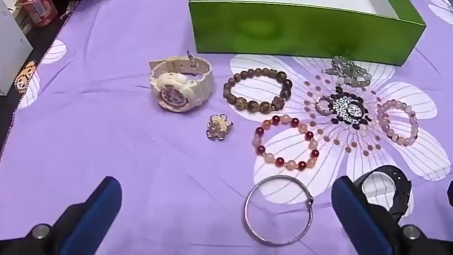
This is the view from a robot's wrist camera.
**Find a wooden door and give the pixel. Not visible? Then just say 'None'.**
None

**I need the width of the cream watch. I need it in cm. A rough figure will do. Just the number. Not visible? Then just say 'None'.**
6

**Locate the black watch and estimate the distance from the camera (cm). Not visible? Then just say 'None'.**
[390, 191], 20 centimeters

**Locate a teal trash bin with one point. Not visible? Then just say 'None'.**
None

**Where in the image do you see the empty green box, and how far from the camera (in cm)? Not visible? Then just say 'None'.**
[292, 35], 26 centimeters

